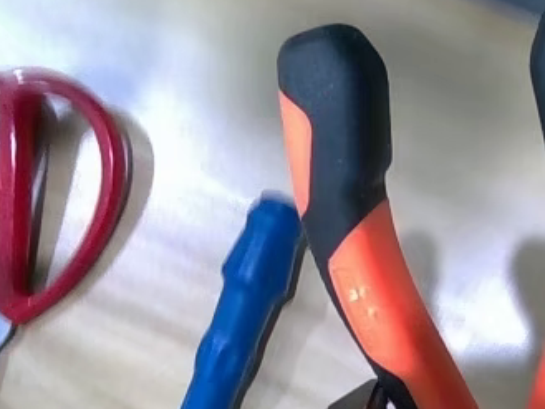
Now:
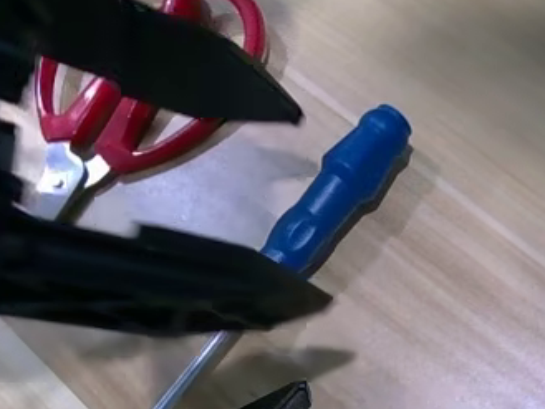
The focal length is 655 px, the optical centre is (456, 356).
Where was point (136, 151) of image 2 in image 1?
[32, 296]
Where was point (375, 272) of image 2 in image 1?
[311, 365]
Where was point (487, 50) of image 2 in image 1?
hidden
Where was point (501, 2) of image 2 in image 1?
[360, 15]
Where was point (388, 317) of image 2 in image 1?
hidden
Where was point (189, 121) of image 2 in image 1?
[74, 246]
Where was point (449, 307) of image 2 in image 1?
hidden
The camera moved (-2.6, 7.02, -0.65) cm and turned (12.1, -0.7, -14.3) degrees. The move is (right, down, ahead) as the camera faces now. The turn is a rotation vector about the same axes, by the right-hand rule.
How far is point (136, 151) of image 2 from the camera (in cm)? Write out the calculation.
Match in image 1: (32, 296)
Lens distortion: too large to triangulate
Depth by eye ~ 25.1 cm
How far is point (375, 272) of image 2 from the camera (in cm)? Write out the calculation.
Match in image 1: (311, 365)
Lens distortion: small
With the camera's turn undone = (311, 365) rotated by (-12.1, 0.7, 14.3) degrees = (301, 468)
Parallax in y = 468 - 272 = 196 px
Pixels from centre = 468 - 356 = 112 px
Depth = (focal length * move down - pixels from centre * move ahead) / parallax = (655 * 7.02 - 112 * (-0.65)) / 196 = (4598.1 - (-72.8)) / 196 = 4670.9 / 196 = 23.8 cm
